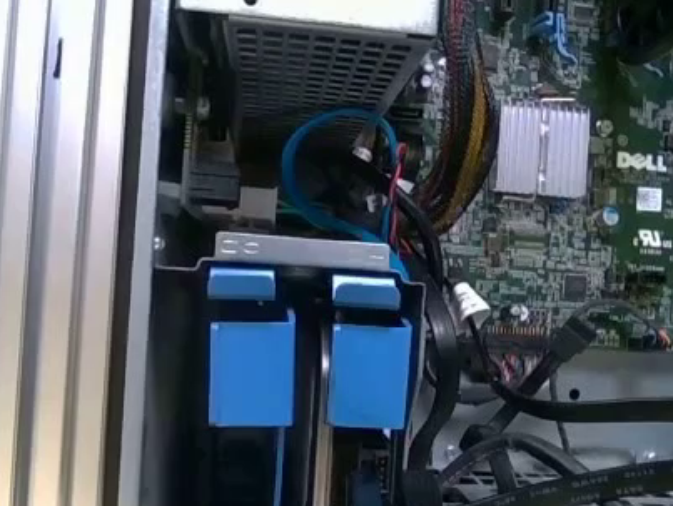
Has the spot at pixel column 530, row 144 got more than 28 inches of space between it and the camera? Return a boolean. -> false
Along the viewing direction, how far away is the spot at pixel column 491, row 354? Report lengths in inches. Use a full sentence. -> The estimated depth of the spot at pixel column 491, row 354 from the camera is 12.0 inches.
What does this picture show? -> It shows the inside of an opened desktop computer or server, with its circuit board, cables and blue plastic parts in view.
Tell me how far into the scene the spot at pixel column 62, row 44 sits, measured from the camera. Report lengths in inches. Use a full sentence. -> From the lens, the spot at pixel column 62, row 44 is about 12.5 inches away.
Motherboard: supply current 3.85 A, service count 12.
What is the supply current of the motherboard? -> The motherboard's supply current is 3.85 A.
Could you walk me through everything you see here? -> This is a look inside an open computer case, with a green circuit board on the right and a perforated metal box at the top. Two bright blue plastic pieces sit in a bay below the box, and black, blue and multicoloured cables run through the middle. Ridged, light-coloured metal runs down the left side.
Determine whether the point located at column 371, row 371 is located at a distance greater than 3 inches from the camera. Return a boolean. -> true
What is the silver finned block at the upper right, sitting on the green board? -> It is a metal heat sink.
